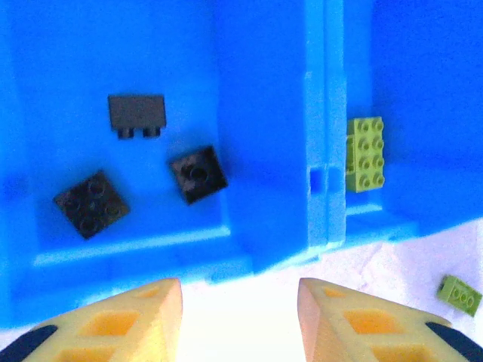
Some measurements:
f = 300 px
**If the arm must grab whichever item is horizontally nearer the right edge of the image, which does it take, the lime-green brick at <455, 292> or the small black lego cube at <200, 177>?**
The lime-green brick

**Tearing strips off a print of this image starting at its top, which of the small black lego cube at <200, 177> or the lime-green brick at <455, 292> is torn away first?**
The small black lego cube

